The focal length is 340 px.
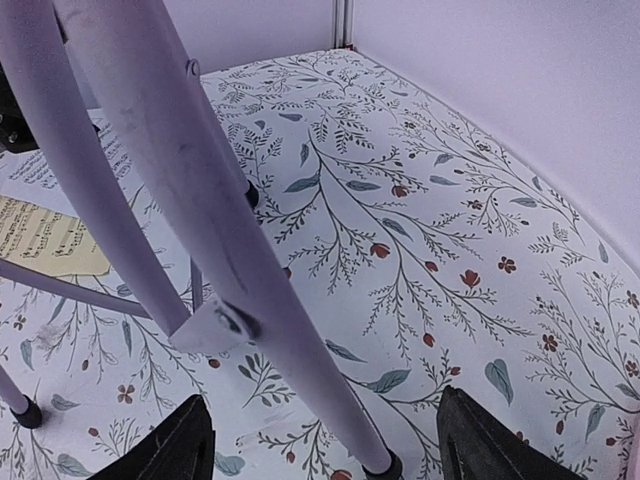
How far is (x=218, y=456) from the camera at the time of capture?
0.523ft

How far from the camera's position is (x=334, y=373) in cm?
8.1

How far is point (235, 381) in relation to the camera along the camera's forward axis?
0.191 metres

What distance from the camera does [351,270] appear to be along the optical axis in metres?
0.248

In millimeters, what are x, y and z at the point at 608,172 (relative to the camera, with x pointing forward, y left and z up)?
(273, -312, 71)

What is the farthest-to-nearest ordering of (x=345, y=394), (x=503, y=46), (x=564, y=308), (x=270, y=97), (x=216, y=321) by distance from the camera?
(x=270, y=97) > (x=503, y=46) > (x=564, y=308) > (x=345, y=394) > (x=216, y=321)

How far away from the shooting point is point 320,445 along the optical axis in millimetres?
167

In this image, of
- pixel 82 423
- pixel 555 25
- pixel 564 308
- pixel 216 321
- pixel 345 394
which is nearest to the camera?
pixel 216 321

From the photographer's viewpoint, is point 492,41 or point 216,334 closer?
point 216,334

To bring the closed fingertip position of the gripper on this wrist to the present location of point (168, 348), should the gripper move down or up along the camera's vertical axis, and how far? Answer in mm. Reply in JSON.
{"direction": "down", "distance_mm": 21}

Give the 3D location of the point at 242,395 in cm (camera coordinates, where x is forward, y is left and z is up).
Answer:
(18.5, 4.7, -9.4)

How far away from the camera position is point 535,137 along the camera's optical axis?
1.150 ft

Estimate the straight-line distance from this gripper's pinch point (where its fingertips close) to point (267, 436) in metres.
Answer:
0.102

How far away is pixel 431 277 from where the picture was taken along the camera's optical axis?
243mm

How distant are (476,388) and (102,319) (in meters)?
0.265

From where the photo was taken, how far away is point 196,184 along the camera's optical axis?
1.76 inches

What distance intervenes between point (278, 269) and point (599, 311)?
0.967 ft

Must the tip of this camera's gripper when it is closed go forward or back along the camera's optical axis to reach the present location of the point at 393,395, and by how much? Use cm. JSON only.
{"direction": "forward", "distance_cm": 9.3}

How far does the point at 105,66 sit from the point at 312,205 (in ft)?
0.851

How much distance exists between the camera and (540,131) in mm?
341

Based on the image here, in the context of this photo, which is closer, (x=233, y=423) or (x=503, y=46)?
(x=233, y=423)

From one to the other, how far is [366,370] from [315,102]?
0.344 meters

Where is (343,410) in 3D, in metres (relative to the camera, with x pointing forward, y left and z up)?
(0.090, -0.006, -0.050)

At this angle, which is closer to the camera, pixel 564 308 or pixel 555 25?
pixel 564 308

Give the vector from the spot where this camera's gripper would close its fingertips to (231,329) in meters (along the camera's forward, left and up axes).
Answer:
(-0.032, 0.018, 0.035)

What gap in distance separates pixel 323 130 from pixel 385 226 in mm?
157

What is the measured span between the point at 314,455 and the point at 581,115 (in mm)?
405
